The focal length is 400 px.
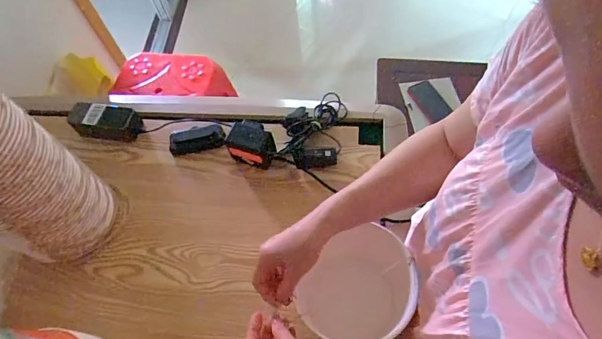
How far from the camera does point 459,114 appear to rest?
1.632ft

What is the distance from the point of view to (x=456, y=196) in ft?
1.26

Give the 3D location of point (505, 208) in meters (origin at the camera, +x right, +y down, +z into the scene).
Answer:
(0.166, 0.032, 0.325)

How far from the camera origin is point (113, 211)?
729 millimetres

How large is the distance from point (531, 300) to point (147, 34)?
2432 millimetres

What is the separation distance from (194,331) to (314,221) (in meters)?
0.29

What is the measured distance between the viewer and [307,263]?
0.50m

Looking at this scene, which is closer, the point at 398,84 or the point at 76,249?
the point at 76,249

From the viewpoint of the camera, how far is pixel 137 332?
621 mm

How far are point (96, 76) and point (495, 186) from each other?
1.23 meters

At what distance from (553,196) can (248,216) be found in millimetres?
519

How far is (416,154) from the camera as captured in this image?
498 millimetres

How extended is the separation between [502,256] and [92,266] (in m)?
0.64

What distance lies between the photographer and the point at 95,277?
2.196 ft

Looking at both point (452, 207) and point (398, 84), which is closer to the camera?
point (452, 207)

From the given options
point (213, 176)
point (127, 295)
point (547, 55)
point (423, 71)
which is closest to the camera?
point (547, 55)

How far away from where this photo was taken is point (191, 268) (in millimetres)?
674

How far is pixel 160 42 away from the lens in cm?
243.5

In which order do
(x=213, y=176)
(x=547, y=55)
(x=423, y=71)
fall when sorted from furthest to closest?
(x=423, y=71)
(x=213, y=176)
(x=547, y=55)

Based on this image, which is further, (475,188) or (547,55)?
(475,188)

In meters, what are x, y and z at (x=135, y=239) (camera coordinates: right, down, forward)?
(-0.292, 0.124, 0.706)

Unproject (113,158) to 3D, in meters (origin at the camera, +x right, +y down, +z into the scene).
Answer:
(-0.371, -0.021, 0.788)

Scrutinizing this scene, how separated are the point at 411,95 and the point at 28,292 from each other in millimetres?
1108
